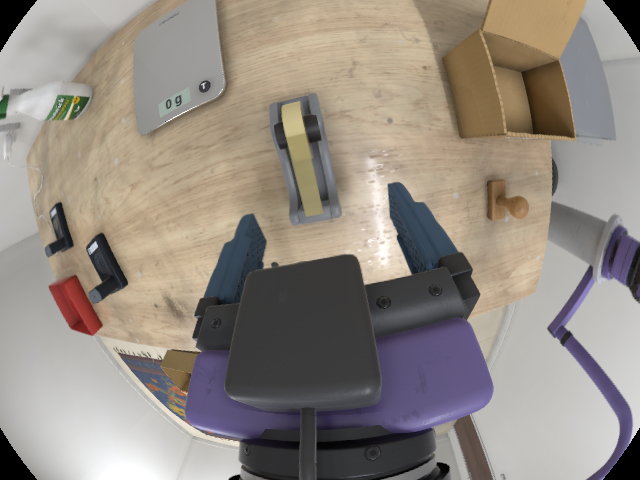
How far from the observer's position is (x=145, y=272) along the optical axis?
0.348 meters

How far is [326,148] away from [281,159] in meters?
0.052

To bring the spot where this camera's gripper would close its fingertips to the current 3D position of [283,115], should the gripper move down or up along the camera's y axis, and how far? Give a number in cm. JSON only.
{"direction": "up", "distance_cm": 10.2}

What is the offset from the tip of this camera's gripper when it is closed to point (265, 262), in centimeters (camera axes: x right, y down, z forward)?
(-8.3, 5.2, 16.7)

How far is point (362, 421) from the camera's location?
1.60 inches

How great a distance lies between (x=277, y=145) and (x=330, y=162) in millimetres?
62

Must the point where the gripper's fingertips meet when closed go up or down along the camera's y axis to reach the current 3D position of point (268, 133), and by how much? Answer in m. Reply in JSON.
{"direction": "up", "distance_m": 0.119}

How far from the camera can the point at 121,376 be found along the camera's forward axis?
205.3 cm

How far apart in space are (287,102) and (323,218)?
5.72 inches

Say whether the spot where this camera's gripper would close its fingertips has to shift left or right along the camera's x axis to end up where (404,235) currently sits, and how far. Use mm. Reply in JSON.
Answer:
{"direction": "right", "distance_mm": 48}

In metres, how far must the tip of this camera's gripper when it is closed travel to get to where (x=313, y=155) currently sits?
0.120

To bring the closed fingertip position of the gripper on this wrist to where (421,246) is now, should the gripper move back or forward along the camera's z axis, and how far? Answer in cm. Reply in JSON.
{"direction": "back", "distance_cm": 6.3}

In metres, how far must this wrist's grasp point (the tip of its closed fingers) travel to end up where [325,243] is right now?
0.154

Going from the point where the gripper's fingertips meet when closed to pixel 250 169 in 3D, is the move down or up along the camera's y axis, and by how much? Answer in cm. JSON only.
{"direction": "up", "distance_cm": 7.5}

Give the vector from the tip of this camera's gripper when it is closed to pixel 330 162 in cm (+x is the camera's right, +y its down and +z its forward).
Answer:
(1.0, -6.8, 8.3)

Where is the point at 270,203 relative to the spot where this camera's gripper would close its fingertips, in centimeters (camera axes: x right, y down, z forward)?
(-6.8, -3.1, 13.6)

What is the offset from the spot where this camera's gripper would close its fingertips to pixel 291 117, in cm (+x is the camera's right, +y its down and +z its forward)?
(-2.9, -9.9, 3.4)

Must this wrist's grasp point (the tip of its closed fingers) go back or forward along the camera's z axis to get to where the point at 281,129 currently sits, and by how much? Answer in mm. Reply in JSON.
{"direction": "forward", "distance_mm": 52}

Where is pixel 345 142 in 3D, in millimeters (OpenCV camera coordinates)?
(32, -122, 262)

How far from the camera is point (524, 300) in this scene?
1.155 meters
